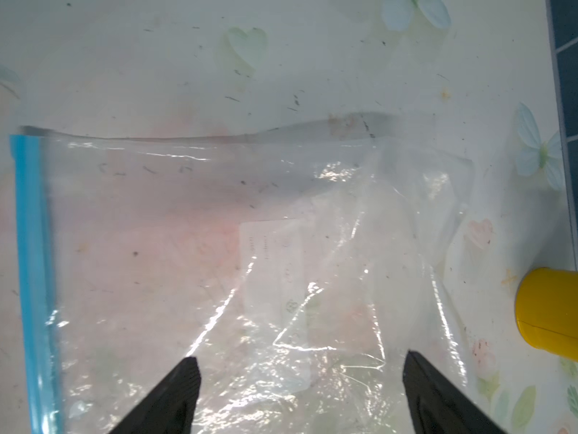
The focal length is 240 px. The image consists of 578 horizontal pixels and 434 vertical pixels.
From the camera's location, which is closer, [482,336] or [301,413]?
[301,413]

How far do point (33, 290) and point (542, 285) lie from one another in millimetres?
465

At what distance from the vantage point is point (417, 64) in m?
0.259

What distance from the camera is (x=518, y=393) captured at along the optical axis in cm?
26.5

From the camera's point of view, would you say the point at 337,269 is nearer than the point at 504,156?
Yes

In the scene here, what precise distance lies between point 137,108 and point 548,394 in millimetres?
522

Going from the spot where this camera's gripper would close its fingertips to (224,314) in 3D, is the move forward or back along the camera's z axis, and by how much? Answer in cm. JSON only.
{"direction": "forward", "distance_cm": 10.6}

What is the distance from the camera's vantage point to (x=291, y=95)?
0.224m

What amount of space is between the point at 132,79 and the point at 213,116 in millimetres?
62

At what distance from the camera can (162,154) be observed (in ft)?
0.643

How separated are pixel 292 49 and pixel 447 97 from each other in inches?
6.94

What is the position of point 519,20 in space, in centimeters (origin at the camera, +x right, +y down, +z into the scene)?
(28.4, -22.7, 30.0)

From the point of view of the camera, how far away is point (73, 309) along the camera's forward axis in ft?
0.577

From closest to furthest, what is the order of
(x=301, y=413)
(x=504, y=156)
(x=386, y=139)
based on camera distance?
(x=301, y=413) < (x=386, y=139) < (x=504, y=156)

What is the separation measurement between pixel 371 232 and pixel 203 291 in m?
0.158

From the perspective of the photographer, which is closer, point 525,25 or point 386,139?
point 386,139

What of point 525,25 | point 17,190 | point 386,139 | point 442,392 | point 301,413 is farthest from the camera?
point 525,25

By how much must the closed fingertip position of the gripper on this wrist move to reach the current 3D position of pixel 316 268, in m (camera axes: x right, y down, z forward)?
(0.023, -0.011, 0.126)

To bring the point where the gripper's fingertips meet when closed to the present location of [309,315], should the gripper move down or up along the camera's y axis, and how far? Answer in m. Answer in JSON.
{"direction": "down", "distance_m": 0.028}

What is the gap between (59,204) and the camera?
0.179 meters

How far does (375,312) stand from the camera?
0.751 feet

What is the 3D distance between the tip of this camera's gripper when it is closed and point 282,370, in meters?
0.133

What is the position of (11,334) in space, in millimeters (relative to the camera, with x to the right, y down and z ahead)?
(-185, 73, 167)

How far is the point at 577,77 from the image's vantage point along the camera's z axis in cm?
34.7

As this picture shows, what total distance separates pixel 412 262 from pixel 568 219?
247 mm

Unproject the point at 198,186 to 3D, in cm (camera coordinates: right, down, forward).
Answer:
(-7.2, -2.3, 20.1)

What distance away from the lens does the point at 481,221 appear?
26.7 cm
